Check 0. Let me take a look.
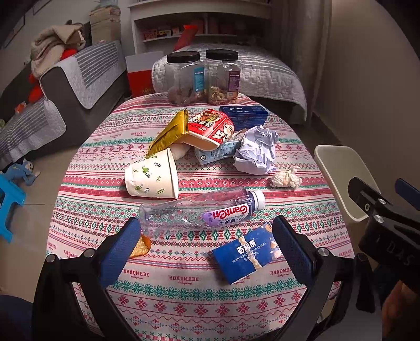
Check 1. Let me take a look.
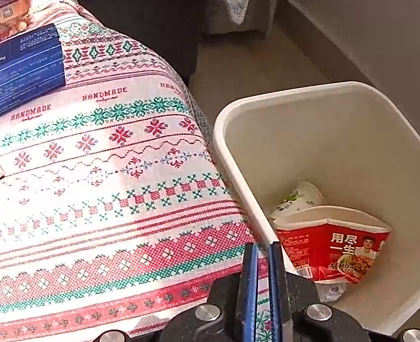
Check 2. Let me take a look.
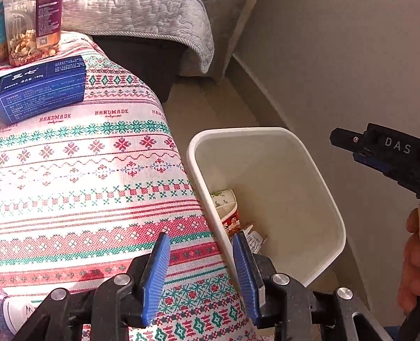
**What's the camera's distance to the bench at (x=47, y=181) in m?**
Depth: 0.167 m.

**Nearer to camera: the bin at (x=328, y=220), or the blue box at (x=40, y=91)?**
That's the blue box.

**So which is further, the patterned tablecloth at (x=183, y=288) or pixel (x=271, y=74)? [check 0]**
Pixel (x=271, y=74) sits farther back.

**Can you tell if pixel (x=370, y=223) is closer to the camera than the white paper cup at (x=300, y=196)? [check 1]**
Yep.

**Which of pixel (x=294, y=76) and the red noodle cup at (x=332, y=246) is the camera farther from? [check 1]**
It would be pixel (x=294, y=76).

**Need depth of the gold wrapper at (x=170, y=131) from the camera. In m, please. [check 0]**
About 0.275 m from the camera.

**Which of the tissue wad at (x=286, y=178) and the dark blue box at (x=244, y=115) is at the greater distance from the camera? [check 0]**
That's the dark blue box.

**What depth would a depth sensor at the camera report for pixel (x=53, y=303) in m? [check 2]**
Close to 0.051 m.

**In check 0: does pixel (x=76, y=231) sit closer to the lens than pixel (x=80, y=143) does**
Yep.

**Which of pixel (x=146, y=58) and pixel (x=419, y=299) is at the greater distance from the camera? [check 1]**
Pixel (x=146, y=58).

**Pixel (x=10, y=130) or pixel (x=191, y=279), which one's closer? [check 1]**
Pixel (x=191, y=279) is nearer the lens.

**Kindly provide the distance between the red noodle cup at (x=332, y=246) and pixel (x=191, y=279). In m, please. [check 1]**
The distance is about 0.243 m.

